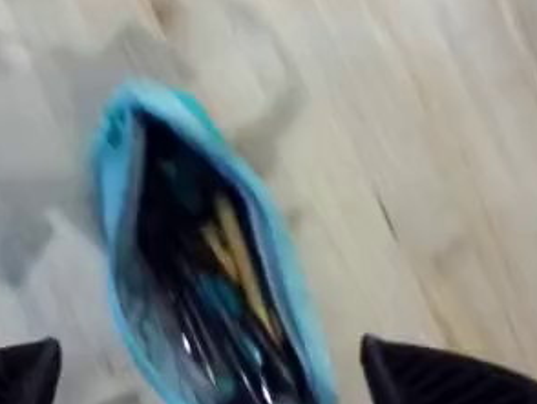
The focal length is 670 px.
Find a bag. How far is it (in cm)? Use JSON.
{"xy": [291, 293], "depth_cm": 36.7}
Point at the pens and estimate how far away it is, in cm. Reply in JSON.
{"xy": [192, 284], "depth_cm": 40.2}
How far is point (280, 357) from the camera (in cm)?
38.7
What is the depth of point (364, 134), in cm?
45.9
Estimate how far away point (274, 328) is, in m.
0.388
